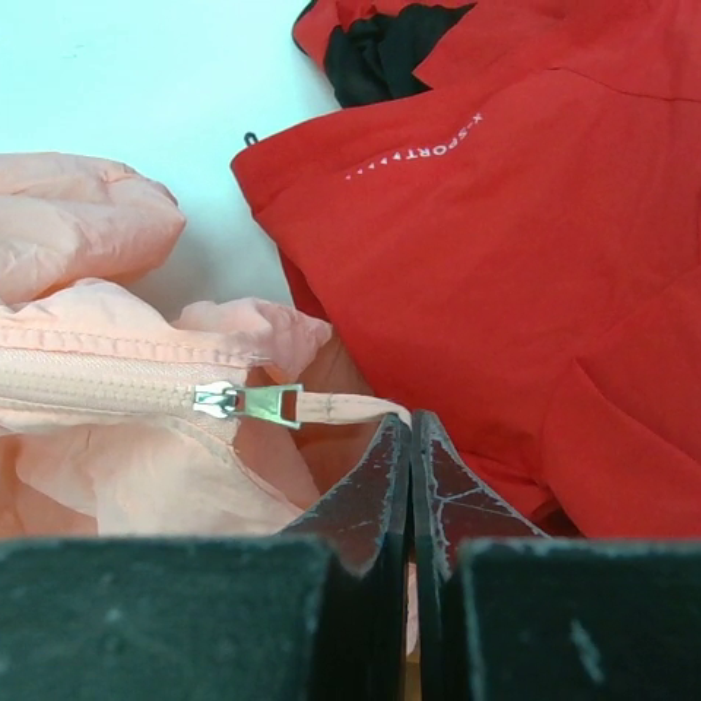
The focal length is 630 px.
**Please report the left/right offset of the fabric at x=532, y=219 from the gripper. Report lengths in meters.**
right by 0.061 meters

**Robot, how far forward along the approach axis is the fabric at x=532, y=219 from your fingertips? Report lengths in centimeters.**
~18.1 centimeters

